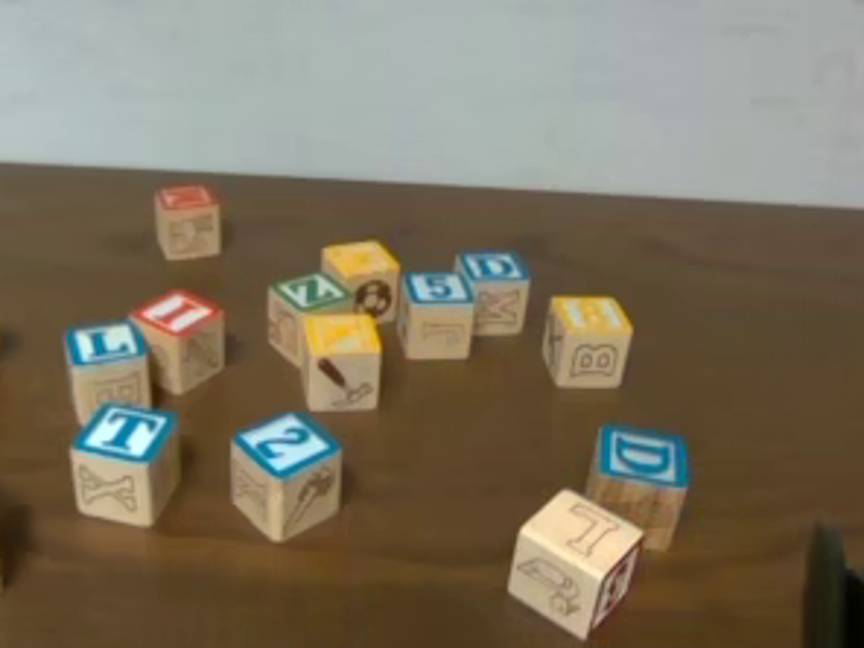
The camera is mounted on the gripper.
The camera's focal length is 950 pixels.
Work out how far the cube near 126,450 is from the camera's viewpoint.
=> 33.2 centimeters
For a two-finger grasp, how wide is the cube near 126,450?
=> 4.0 centimeters
